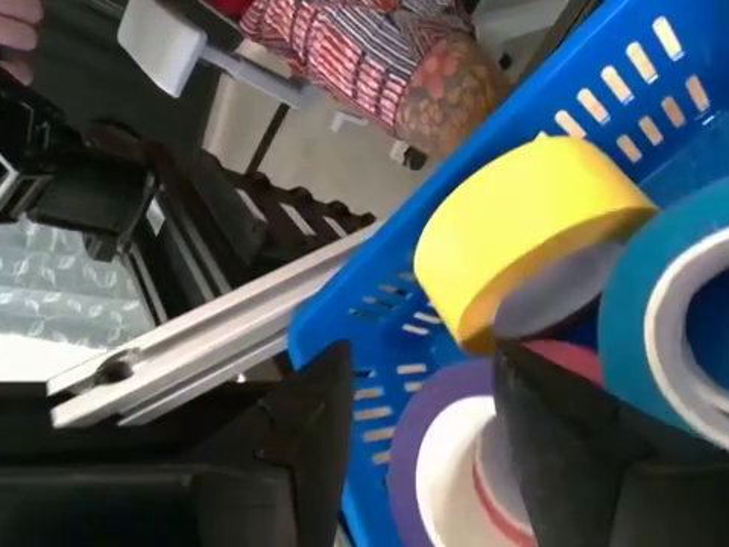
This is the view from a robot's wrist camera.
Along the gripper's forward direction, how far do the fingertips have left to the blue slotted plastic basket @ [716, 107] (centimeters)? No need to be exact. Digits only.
6
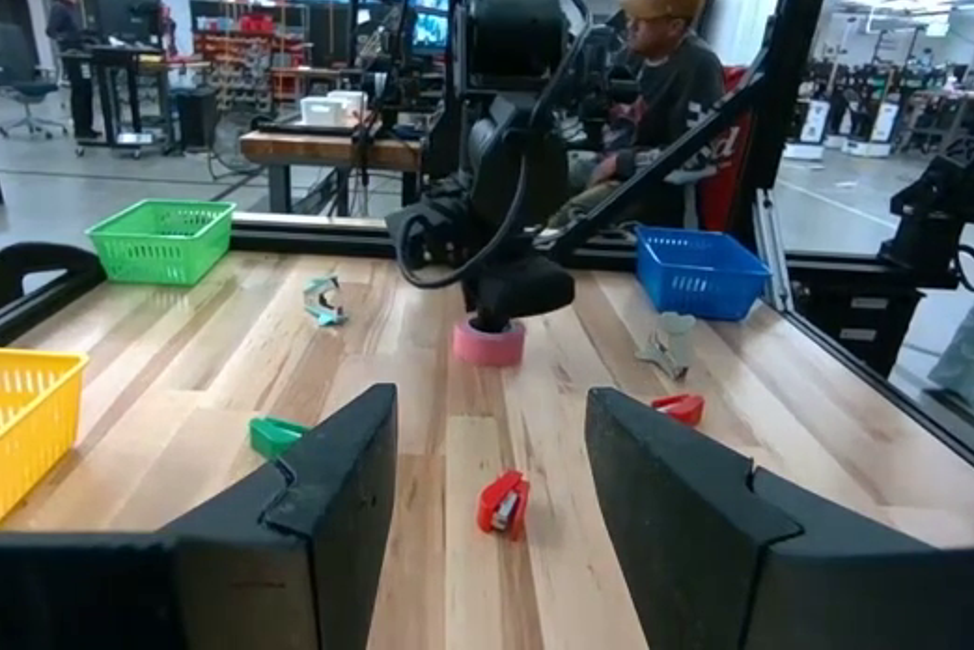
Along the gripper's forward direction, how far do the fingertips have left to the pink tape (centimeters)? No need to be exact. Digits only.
37
